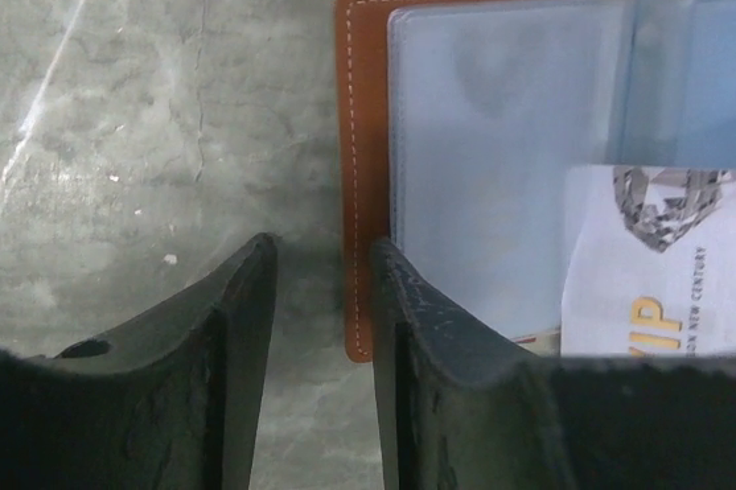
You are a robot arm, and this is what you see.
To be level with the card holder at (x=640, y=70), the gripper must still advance 1.3 inches.
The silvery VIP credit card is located 3.7 inches from the end effector's fingertips.
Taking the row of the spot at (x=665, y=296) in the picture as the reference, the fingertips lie above it.
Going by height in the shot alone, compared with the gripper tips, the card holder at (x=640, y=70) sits higher.
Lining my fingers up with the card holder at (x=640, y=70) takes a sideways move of 3.2 inches right.
